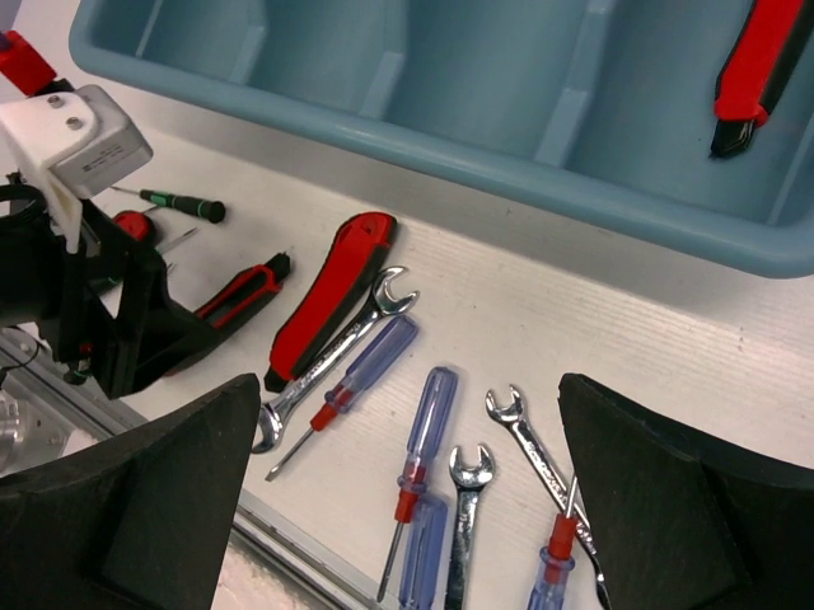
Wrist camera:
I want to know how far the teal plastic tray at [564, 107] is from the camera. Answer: 277 millimetres
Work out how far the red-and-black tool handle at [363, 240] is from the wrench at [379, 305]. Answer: 47 millimetres
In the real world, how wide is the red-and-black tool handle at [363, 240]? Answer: 32 millimetres
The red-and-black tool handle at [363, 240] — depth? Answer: 348 millimetres
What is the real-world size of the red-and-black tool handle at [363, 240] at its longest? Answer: 156 millimetres
